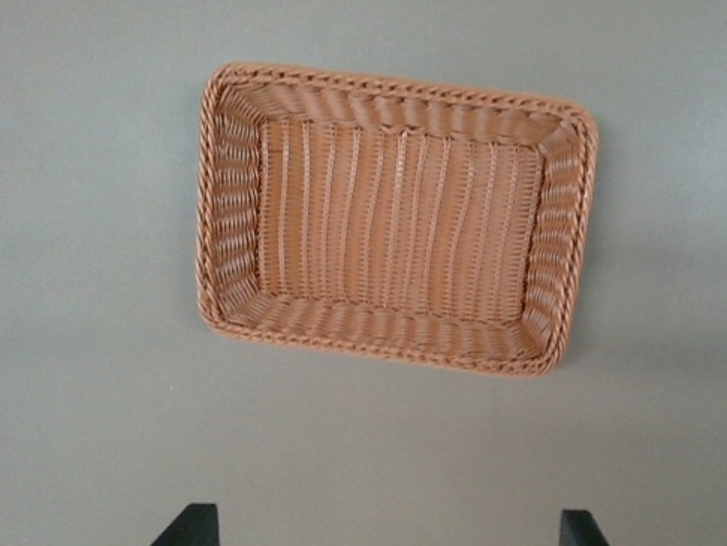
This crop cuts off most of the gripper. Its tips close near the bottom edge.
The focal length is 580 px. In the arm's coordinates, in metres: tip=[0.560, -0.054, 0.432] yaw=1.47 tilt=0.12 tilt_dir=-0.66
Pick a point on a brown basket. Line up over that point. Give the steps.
Brown basket: at (400, 219)
Where the gripper would land: (442, 306)
Offset right in the picture ≈ -0.040 m
Offset up in the picture ≈ 0.086 m
Picture right, in the arm's axes = (cos(yaw), sin(yaw)) = (cos(1.47), sin(1.47)) = (0.101, 0.995)
Picture up, in the arm's axes = (-sin(yaw), cos(yaw)) = (-0.995, 0.101)
Move = offset right · picture right + offset up · picture up = -0.040 · (0.101, 0.995) + 0.086 · (-0.995, 0.101) = (-0.090, -0.031) m
Goal = tip + move = (0.560, -0.054) + (-0.090, -0.031) = (0.470, -0.085) m
Length of the move = √((-0.090)² + (-0.031)²) = 0.095 m
Lined up before moving (within 0.02 m)? 0.095 ≥ 0.02, so no
